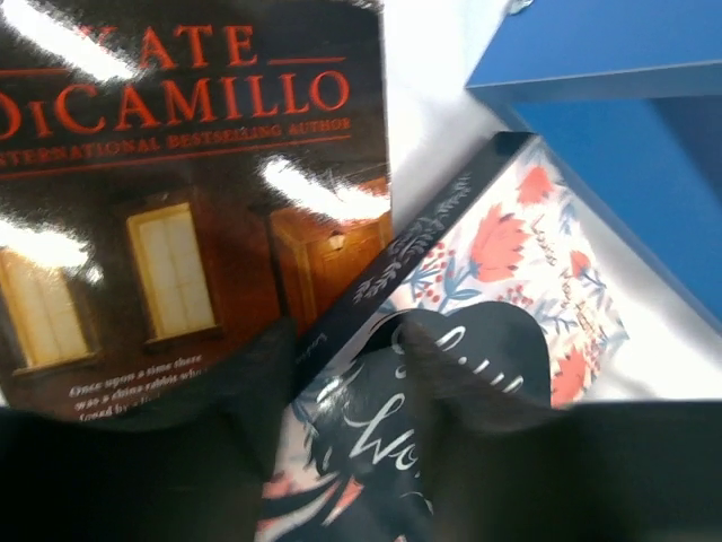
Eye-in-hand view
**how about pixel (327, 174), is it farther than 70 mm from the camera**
Yes

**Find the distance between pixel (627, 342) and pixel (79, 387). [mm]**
roughly 284 mm

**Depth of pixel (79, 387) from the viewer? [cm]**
Looks like 13.2 cm.

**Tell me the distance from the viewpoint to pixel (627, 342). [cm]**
About 26.9 cm.

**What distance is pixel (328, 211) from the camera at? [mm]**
The camera is 148 mm from pixel (328, 211).

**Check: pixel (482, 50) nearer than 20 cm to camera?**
Yes

